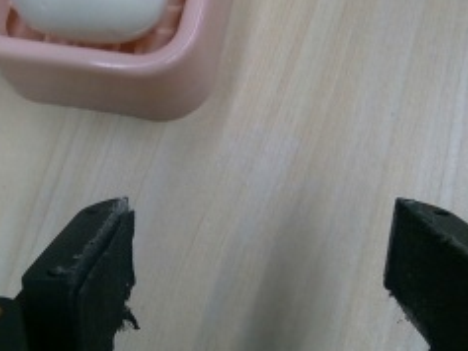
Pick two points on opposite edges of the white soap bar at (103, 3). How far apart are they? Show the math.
True size ≈ 4.8 cm
Opposite edges: (14, 3), (164, 3)
Size in the image = 164 - 14 = 150 px
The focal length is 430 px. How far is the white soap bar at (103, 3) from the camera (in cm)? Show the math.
Distance from the camera = focal length × true size / size in the image = 430 × 4.8 / 150 = 13.8 cm
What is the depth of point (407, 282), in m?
0.091
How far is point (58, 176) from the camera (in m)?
0.162
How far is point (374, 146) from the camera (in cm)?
15.9
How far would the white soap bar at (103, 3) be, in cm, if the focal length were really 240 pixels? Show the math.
Distance from the camera = focal length × true size / size in the image = 240 × 4.8 / 150 = 7.7 cm
